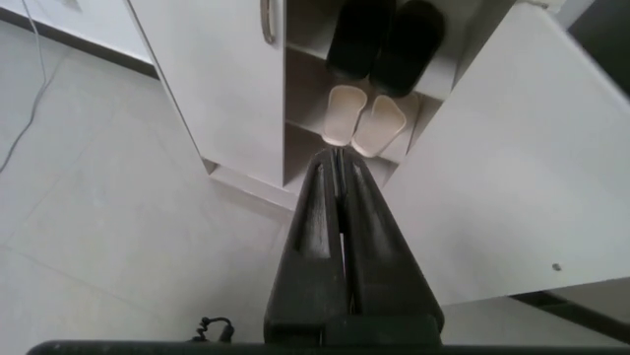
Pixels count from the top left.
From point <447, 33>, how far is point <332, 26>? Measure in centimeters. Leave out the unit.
18.7
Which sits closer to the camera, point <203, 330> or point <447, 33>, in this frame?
point <447, 33>
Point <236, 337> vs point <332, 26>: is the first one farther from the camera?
yes
